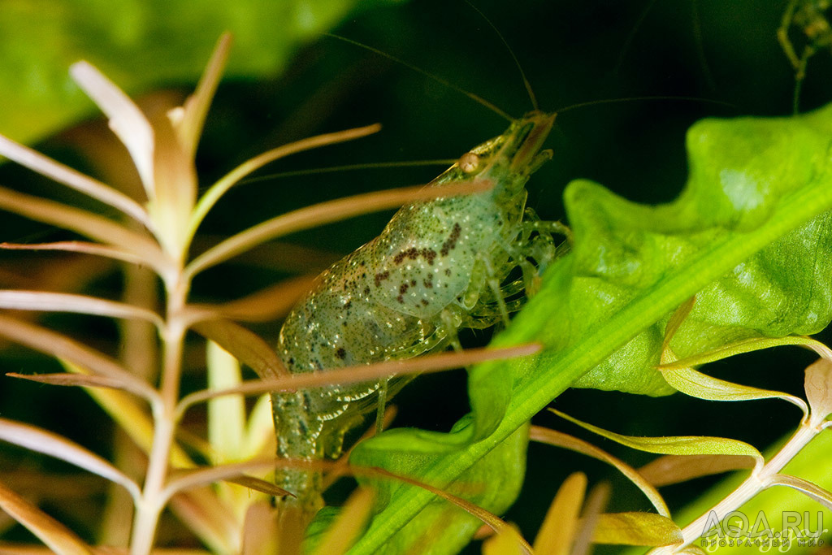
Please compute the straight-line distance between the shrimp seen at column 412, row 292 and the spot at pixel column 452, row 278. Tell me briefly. Looks like 0.1 inches.
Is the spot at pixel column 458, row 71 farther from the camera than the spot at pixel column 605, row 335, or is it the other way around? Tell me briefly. The spot at pixel column 458, row 71 is the more distant one.
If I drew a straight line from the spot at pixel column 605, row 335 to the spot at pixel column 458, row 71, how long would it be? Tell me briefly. Approximately 1.1 inches.
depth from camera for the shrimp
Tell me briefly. About 1.6 inches.
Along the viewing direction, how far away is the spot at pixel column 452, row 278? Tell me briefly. Estimated at 1.6 inches.
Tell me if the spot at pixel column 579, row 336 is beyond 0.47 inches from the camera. Yes.
